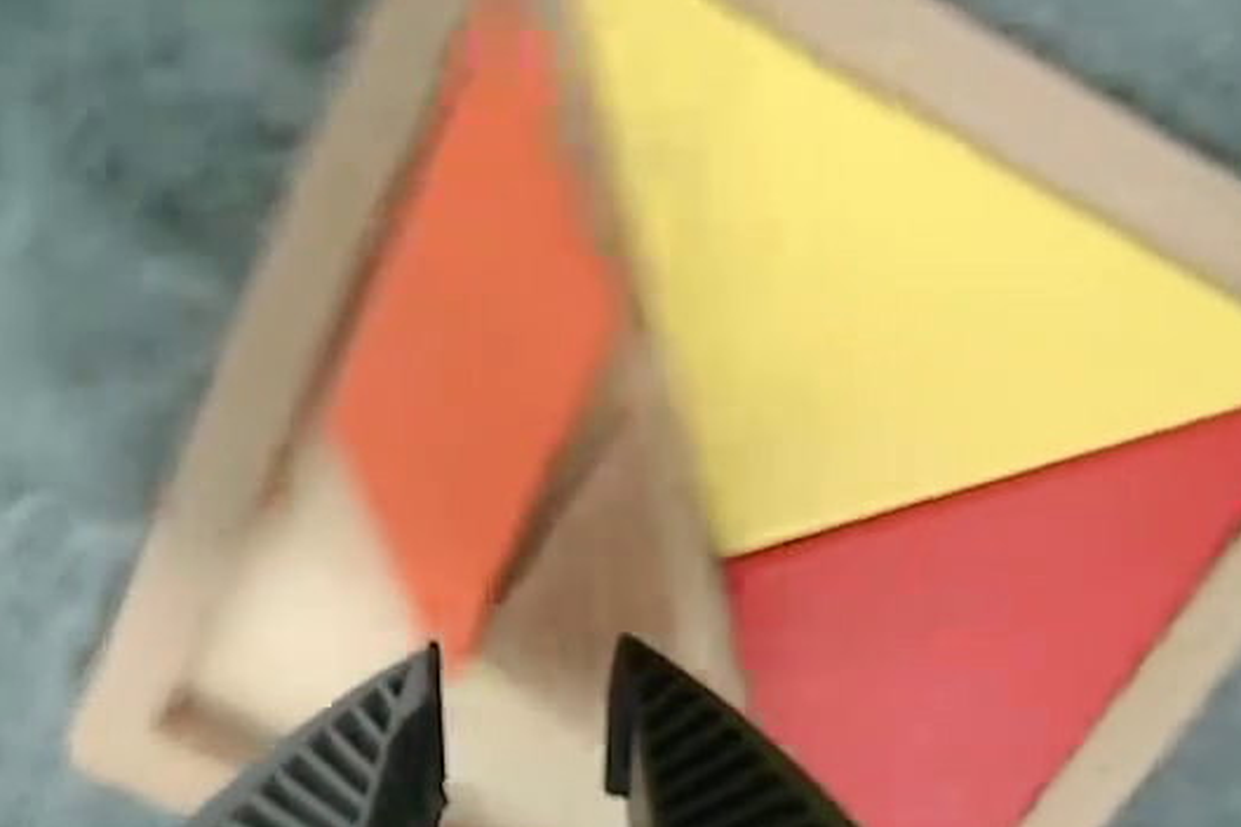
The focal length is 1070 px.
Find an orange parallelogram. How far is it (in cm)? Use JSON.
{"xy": [475, 346], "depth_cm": 11.7}
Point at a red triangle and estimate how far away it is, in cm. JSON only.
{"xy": [957, 675], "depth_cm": 12.4}
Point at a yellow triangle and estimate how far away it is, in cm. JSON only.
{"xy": [887, 301], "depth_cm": 11.2}
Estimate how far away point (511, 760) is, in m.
0.134
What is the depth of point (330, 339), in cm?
11.9
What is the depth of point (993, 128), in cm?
10.2
